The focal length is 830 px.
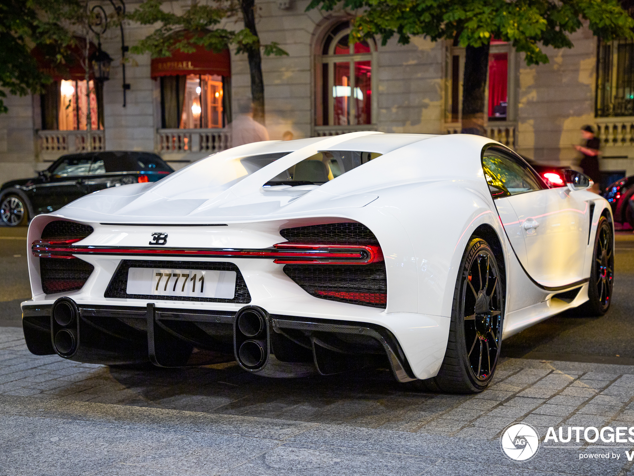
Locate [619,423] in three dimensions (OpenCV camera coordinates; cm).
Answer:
(126, 77, 347)

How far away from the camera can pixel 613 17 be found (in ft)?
49.4

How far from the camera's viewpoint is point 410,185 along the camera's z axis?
12.8 feet

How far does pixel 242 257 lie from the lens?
355 cm

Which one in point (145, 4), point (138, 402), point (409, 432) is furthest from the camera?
point (145, 4)

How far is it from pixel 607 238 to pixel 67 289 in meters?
4.10

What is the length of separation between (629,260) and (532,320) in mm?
5670

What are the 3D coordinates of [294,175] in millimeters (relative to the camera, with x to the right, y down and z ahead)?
(-123, -340, 4557)

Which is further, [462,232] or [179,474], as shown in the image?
[462,232]

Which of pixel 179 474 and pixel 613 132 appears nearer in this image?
pixel 179 474

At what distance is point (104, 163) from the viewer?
56.1 feet

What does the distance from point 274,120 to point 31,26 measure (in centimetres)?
735

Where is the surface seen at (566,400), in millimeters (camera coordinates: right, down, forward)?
(1164, 758, 3898)

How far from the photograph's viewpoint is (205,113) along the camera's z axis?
25525 mm

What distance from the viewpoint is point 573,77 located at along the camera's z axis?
20433mm

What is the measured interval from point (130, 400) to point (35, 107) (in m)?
25.0

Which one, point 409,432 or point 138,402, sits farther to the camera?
point 138,402

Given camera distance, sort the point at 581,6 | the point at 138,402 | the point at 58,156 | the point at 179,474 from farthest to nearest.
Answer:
the point at 58,156, the point at 581,6, the point at 138,402, the point at 179,474

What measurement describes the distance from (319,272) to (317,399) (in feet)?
2.60

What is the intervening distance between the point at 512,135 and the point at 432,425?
1872 centimetres

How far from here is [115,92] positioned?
1007 inches

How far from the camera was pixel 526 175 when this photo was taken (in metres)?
5.21

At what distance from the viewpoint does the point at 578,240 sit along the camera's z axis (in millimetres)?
5583
